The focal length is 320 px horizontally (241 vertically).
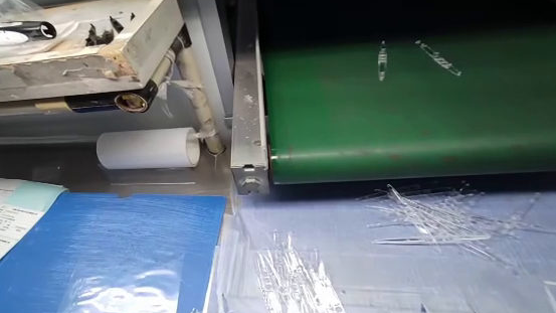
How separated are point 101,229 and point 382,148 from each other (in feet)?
1.40

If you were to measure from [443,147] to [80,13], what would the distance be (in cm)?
46.2

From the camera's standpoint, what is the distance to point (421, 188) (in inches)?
19.61

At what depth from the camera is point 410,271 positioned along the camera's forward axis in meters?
0.40

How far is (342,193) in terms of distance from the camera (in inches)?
19.50

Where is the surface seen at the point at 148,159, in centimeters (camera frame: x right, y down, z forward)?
(-22.2, 0.6, 51.2)

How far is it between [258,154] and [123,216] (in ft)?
0.92

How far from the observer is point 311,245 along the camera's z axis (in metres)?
0.42

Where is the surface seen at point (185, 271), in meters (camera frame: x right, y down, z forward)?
(-0.123, 0.204, 0.392)

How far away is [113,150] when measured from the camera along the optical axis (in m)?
0.51

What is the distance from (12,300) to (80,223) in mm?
168

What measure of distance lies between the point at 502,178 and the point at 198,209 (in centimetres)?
43.0

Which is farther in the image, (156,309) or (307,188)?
(307,188)

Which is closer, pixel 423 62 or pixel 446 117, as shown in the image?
pixel 446 117

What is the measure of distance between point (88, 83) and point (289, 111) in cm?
24.2

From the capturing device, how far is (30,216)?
1.548 feet

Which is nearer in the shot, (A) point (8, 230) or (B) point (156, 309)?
(B) point (156, 309)

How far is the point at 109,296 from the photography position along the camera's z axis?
0.36 meters

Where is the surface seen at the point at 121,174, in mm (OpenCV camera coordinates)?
(-292, 43, 545)

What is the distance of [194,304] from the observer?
0.36 m

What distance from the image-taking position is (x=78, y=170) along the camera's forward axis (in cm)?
55.8
